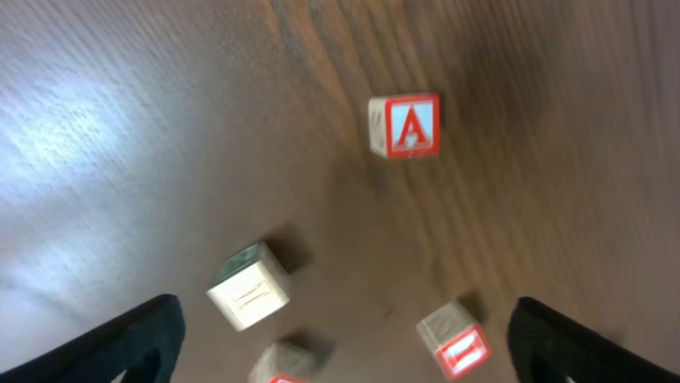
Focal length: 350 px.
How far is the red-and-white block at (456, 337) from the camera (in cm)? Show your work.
Actual span ≈ 3.4 cm
Edges: (433, 353), (477, 324)
Span in pixels = √((477 - 433)² + (353 - 324)²) = 53 px
Distance = focal length · actual span / span in pixels = 350 · 3.4 / 53 = 22.5 cm
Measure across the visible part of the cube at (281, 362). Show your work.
Actual span ≈ 3.8 cm
Edges: (257, 362), (313, 362)
Span in pixels = 313 - 257 = 56 px
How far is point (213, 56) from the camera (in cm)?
17.5
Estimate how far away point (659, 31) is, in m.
0.224
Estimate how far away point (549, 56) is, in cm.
21.3
